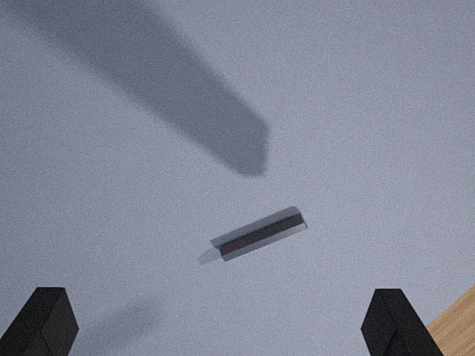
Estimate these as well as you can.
* **finger alignment to the surface at (305, 38) (millimetres):** right by 34 and up by 84
* **finger alignment to the surface at (111, 216) (millimetres):** left by 57 and up by 1
* **fingertip-to-driver bit lateral offset (millimetres):** right by 20
